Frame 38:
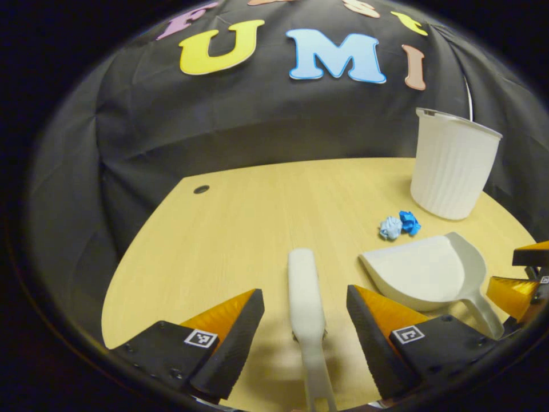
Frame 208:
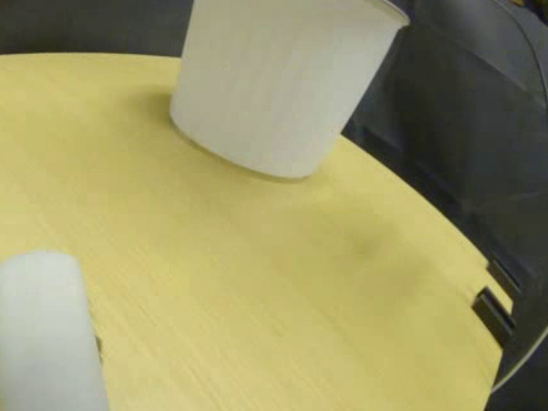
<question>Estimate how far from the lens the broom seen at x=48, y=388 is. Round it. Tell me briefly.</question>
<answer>It's 9 cm away.</answer>
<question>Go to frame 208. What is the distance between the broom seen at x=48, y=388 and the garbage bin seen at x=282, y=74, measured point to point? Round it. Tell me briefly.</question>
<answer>approx 32 cm</answer>
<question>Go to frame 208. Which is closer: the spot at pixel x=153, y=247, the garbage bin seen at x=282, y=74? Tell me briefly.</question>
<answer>The spot at pixel x=153, y=247 is nearer.</answer>
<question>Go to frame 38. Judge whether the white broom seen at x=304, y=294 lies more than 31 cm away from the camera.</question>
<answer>no</answer>
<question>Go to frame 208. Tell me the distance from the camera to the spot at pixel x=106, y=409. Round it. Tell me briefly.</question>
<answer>It's roughly 10 cm from the lens.</answer>
